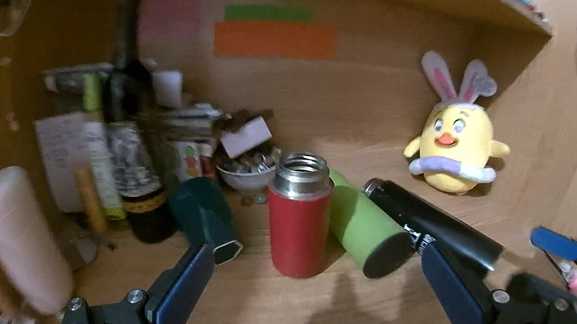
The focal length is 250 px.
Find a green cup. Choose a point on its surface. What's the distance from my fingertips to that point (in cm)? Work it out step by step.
Where the fingertips would meet: pixel (317, 237), depth: about 13.1 cm
Green cup: pixel (365, 228), depth: about 25.8 cm
Forward = object depth - fingertip depth = 25.8 - 13.1 = 12.7 cm
Right of the fingertips: about 5.1 cm
Down from the fingertips: about 2.5 cm
Total distance = sqrt(forward^2 + right^2 + down^2) = sqrt(12.7^2 + 5.1^2 + 2.5^2) = 13.9 cm
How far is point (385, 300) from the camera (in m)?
0.24
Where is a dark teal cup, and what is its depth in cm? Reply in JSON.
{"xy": [204, 216], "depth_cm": 24.7}
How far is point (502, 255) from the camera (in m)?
0.29
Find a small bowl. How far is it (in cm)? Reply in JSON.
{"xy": [248, 177], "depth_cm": 35.7}
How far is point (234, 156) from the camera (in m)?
0.36
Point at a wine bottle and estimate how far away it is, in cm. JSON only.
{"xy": [133, 137], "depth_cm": 20.7}
